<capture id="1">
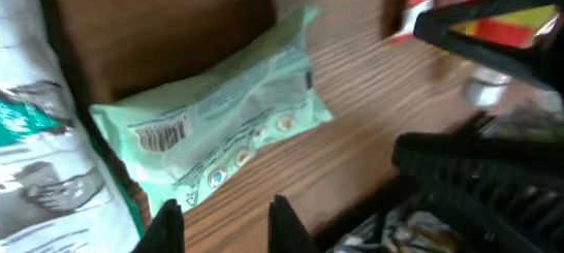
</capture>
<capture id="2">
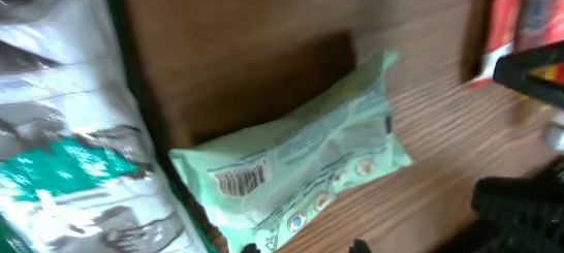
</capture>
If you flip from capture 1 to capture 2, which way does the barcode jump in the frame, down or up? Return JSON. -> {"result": "down"}
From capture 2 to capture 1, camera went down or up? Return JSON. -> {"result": "down"}
